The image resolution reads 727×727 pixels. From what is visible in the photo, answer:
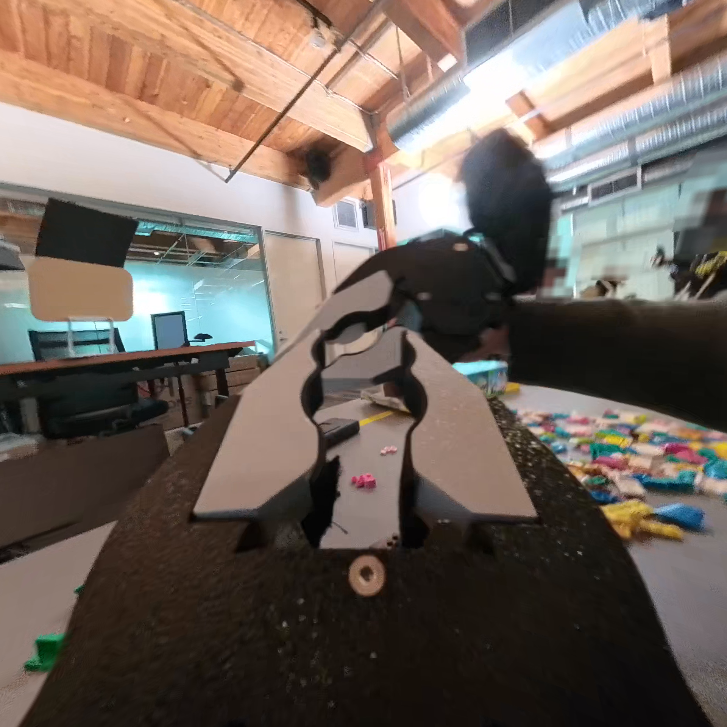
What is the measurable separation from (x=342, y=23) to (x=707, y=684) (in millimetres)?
3872

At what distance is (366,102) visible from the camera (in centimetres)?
348.6

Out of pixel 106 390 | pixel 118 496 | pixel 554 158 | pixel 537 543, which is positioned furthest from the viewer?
pixel 554 158

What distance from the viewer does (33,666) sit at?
164 mm

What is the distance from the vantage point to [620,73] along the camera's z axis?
347.0 cm

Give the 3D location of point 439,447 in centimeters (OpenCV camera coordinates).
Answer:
(1.9, 2.1, 7.7)

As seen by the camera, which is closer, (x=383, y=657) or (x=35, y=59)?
(x=383, y=657)

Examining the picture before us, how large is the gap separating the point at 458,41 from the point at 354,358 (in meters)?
3.762

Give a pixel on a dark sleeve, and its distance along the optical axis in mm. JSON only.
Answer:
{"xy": [613, 350], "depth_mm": 197}

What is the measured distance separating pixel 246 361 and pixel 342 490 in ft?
12.991

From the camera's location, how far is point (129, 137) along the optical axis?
121.12 inches

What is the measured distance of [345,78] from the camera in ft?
10.235

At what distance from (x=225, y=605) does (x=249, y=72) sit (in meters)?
3.758

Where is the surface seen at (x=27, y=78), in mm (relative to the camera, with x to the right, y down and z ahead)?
(-2821, -2391, 2563)

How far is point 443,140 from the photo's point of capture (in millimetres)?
4381

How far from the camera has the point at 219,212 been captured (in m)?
3.728

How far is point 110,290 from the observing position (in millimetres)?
1298

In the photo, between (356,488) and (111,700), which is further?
(356,488)
